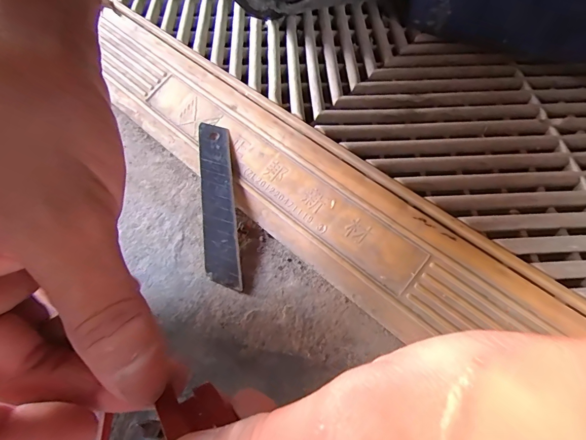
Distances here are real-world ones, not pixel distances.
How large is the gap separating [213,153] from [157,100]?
0.199ft

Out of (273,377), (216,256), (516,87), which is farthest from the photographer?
(516,87)

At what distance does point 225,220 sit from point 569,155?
0.188 m

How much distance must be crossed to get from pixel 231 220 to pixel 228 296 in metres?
0.039

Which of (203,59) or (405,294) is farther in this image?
(203,59)

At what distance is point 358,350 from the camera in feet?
0.503

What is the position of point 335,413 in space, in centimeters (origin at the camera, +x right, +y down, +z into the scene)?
(0.8, 3.7, 6.7)

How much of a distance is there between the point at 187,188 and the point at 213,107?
2.10 inches

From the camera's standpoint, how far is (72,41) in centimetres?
12.3

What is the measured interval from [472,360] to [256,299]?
0.112m

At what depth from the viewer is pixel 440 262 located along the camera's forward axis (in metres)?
0.160

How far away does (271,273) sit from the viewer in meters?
0.173

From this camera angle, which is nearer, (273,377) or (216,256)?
(273,377)

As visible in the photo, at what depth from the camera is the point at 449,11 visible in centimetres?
22.1

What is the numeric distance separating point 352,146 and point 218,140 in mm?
77

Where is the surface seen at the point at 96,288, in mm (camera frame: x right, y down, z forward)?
(-52, 18, 94)

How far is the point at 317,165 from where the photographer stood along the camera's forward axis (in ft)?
0.611

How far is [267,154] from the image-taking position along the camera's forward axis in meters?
0.196

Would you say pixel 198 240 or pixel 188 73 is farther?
pixel 188 73

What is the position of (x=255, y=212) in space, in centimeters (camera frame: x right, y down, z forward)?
(-2.0, -0.4, 18.8)

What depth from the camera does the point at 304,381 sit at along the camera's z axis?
0.480 feet

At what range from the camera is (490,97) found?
220 millimetres

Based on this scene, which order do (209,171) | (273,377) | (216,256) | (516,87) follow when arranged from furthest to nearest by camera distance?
(516,87) > (209,171) > (216,256) > (273,377)
